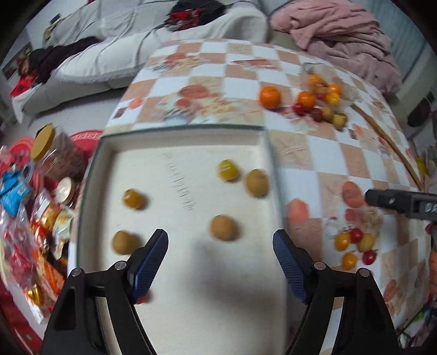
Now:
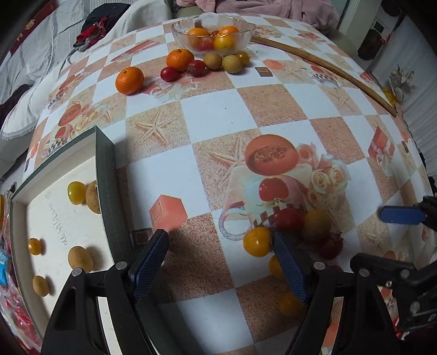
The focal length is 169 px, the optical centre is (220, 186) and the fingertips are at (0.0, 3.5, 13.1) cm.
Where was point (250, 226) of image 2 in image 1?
[337, 232]
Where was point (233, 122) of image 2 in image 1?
[336, 166]
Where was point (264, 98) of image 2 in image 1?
[352, 156]
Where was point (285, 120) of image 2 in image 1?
[360, 175]
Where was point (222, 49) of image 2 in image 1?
[332, 105]
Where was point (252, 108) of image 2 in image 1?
[346, 160]
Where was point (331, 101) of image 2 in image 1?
[385, 169]
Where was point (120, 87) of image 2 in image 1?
[263, 99]
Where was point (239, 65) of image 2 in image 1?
[342, 125]
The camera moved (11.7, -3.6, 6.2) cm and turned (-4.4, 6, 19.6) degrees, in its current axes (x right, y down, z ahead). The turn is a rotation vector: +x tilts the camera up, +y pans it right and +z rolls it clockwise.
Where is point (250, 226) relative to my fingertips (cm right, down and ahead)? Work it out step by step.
Same point in image 1: (337, 232)
Lens distortion: too large to triangulate
Depth by eye: about 12.7 cm
Right of the camera = (x - centre x) * depth / focal length = (250 - 220) * 12.7 / 169 = 2.3 cm
Down from the camera = (y - centre y) * depth / focal length = (226 - 186) * 12.7 / 169 = 3.0 cm
Offset = (right, down, depth) - fingertips = (2.3, 3.0, 12.7) - (0.0, 3.5, 13.1) = (2.3, -0.5, -0.4) cm
Would closing now pinch that exact spot? maybe
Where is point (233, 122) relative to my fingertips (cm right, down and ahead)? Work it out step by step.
Same point in image 1: (336, 166)
Lens distortion: too large to triangulate
Depth by eye: about 15.6 cm
Right of the camera: about 1.3 cm
Down from the camera: about -6.3 cm
Offset = (right, down, depth) - fingertips = (1.3, -6.3, 15.6) - (0.0, 3.5, 13.1) = (1.3, -9.8, 2.5) cm
Would closing now pinch that exact spot? no
